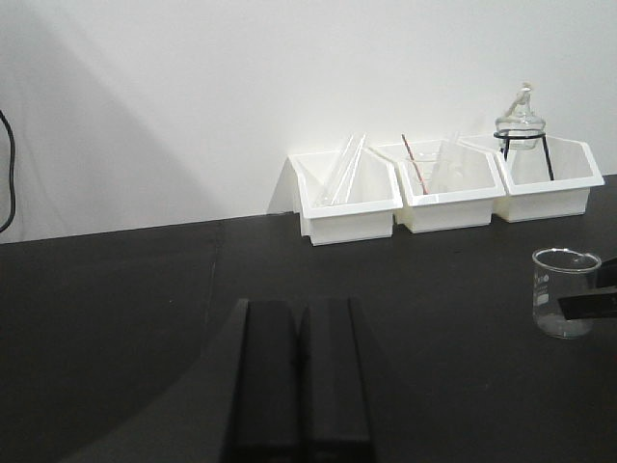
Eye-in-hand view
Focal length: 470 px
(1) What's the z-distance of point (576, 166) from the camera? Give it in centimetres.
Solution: 78.6 centimetres.
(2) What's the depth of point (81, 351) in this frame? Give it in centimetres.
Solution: 50.9 centimetres.
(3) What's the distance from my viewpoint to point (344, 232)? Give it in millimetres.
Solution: 746 millimetres.
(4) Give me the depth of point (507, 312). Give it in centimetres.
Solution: 51.6 centimetres.
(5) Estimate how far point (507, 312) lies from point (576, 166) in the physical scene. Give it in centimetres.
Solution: 40.0 centimetres.
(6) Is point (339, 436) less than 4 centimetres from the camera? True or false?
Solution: False.
